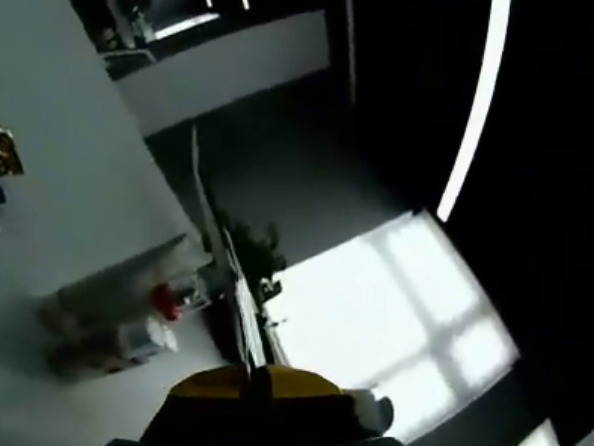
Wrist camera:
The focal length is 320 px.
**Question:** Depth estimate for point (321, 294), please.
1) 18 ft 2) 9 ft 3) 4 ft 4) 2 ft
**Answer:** 2

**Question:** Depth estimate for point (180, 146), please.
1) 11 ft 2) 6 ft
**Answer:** 1

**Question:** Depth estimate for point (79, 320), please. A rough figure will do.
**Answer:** 1 ft

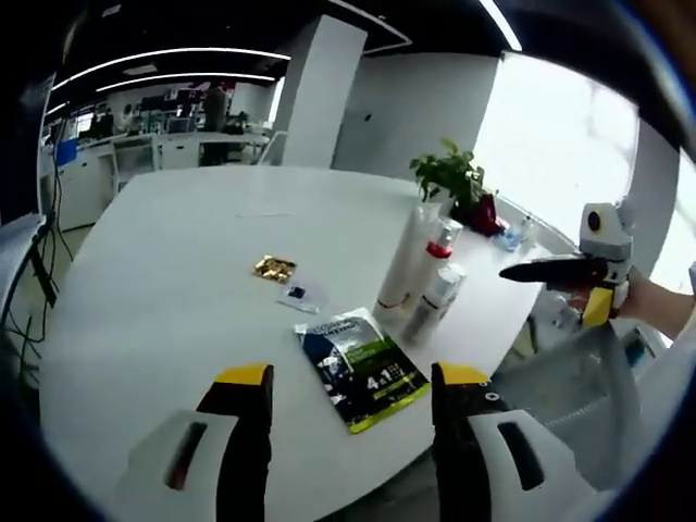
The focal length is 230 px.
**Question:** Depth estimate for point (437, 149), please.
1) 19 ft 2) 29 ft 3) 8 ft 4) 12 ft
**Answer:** 3

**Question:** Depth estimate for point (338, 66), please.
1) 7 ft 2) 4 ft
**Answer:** 1

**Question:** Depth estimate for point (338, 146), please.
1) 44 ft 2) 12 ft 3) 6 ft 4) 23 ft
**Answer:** 2

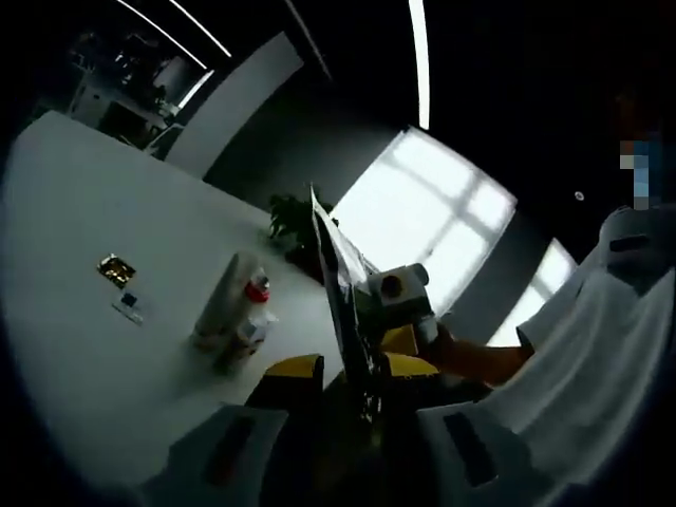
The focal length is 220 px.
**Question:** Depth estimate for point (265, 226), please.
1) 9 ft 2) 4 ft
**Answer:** 2

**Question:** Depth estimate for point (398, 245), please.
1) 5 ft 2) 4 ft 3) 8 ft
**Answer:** 3

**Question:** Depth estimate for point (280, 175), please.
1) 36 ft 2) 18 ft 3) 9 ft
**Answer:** 3

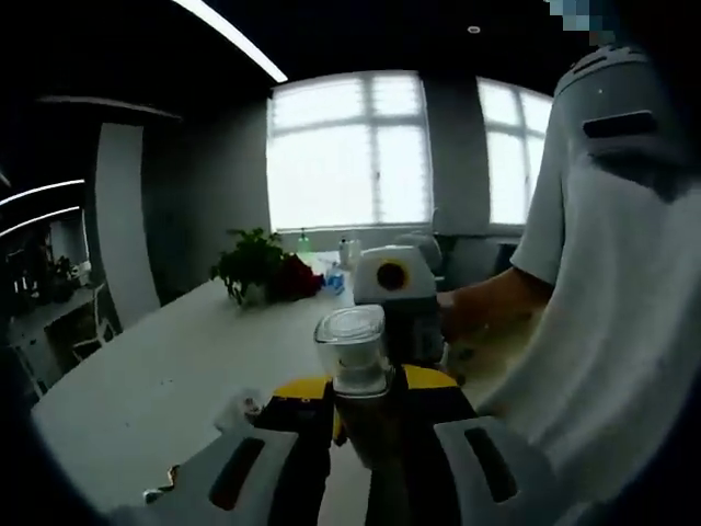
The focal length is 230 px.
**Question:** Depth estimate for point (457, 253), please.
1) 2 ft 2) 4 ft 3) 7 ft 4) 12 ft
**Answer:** 3

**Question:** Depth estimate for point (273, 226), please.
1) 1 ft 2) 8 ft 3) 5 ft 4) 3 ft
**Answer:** 2

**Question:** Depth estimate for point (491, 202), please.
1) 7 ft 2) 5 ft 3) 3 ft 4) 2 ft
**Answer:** 1

